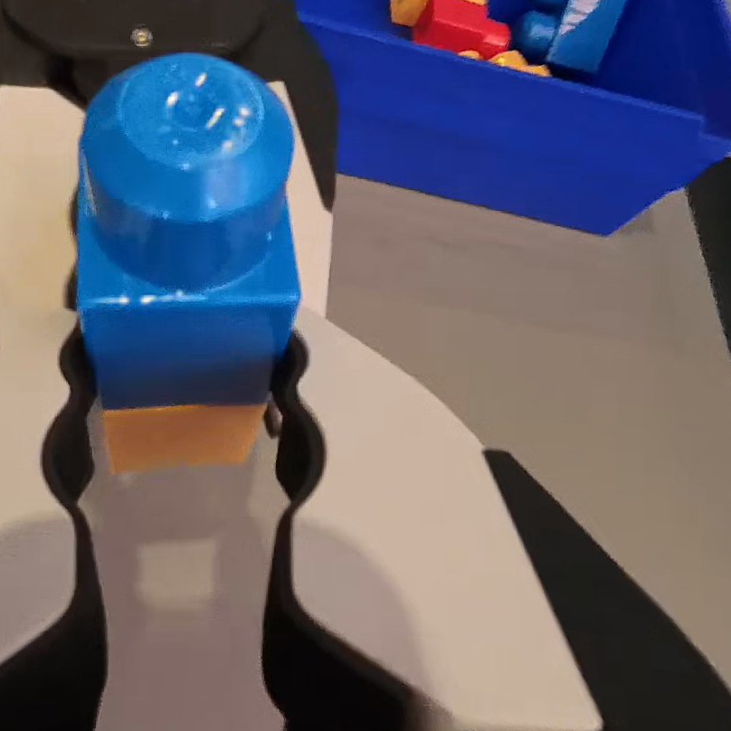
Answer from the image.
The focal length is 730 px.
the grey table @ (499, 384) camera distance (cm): 41.6
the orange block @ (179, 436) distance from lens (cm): 14.0
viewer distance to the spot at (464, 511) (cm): 9.1
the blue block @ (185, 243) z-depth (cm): 8.9
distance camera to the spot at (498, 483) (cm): 9.6
